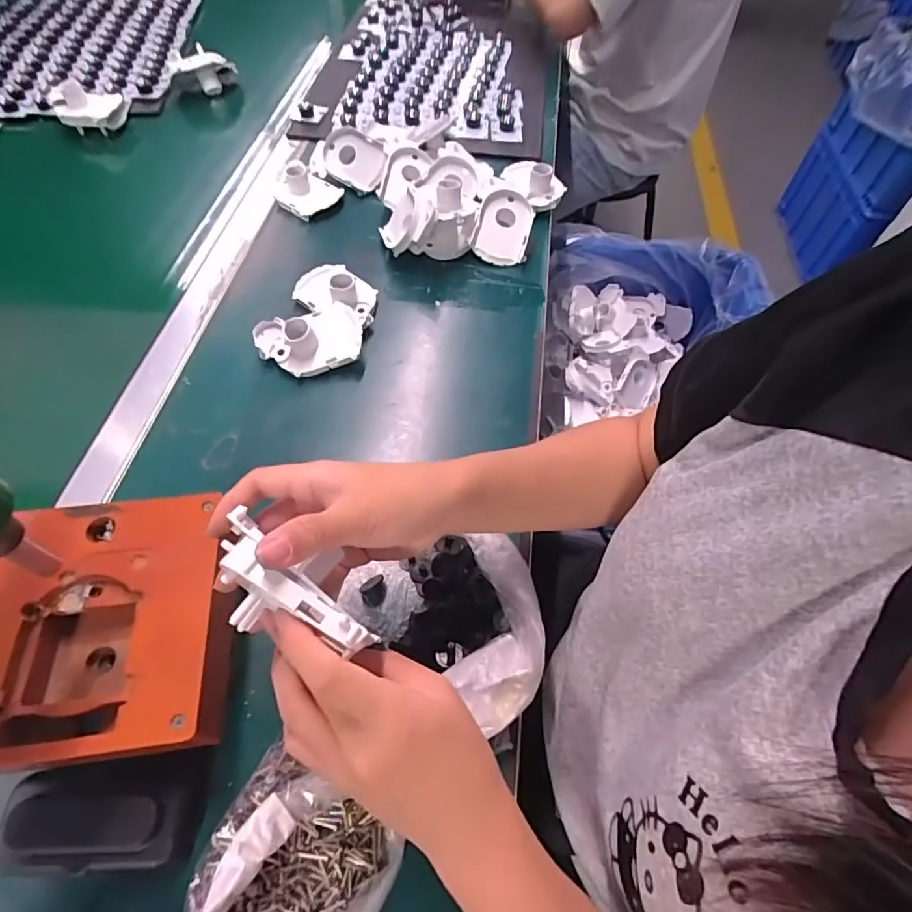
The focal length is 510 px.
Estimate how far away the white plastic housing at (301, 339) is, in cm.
49.9
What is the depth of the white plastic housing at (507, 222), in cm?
59.3
